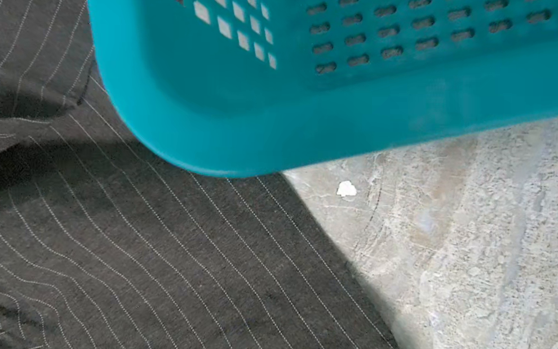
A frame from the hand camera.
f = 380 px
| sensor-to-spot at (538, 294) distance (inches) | 7 |
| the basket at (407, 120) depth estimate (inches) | 3 |
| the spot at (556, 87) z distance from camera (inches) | 3 |
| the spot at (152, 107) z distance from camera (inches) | 3 |
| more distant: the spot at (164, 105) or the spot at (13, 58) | spot at (13, 58) |
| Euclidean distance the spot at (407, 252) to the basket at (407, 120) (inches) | 4 |
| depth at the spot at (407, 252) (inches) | 7 |
